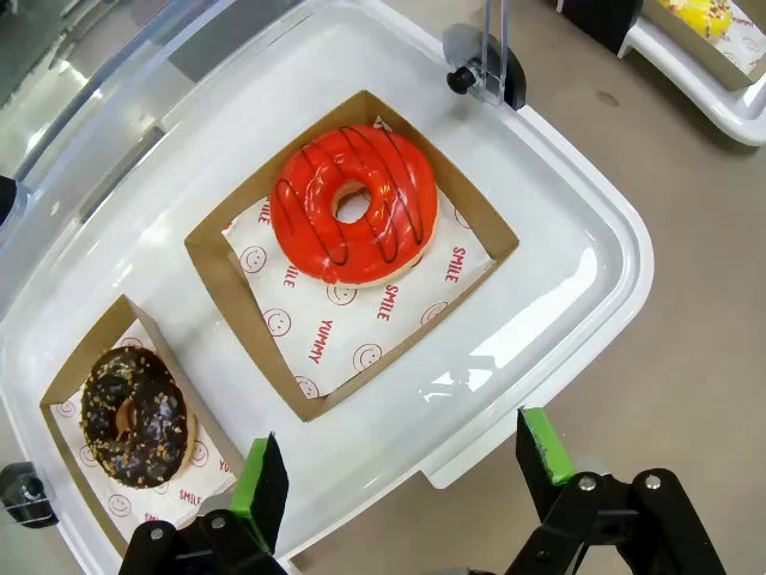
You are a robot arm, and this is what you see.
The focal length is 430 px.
Prompt: Along the camera's left-right direction, which way would the red-glazed donut at pixel <363, 252> have to move to get farther from the chocolate donut at pixel <137, 424>: right or left?
Response: Right

Prompt: If the arms must not cross, with one working from the image's left and the other from its right, which object goes to the right arm, the red-glazed donut at pixel <363, 252> or the chocolate donut at pixel <137, 424>?
Response: The red-glazed donut

Prompt: Of the left or right border of the picture, which does the brown cardboard tray at pixel <217, 262> sit nearer to?
Response: Left

